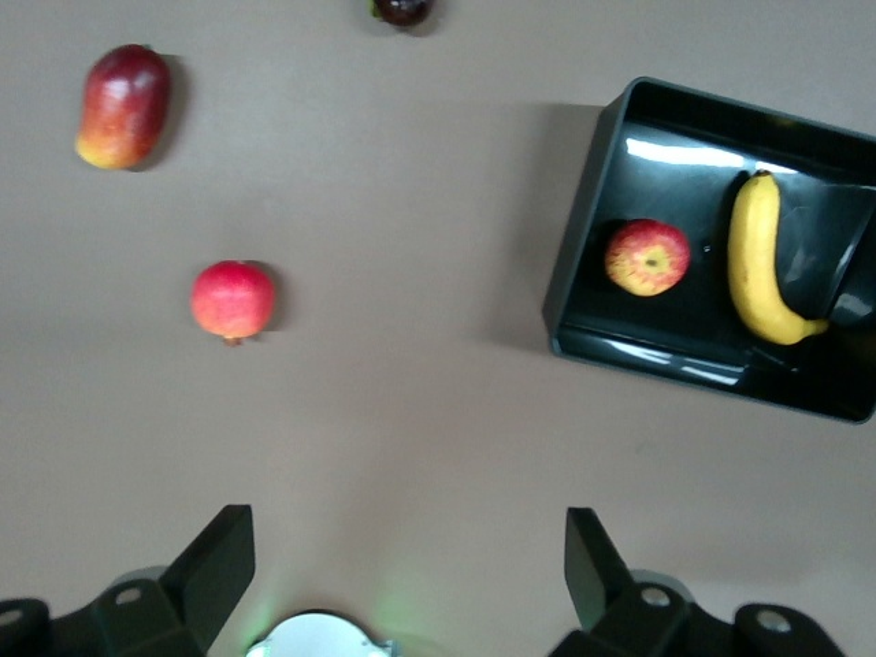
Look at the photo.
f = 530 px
[request] What's the lateral misalignment of the pomegranate relative to the jaws?
a) left 19.1 cm
b) right 19.1 cm
[reply] a
[request] Going 70 cm along the direction the fingers point: short of the pomegranate still?
a) No
b) Yes
[reply] a
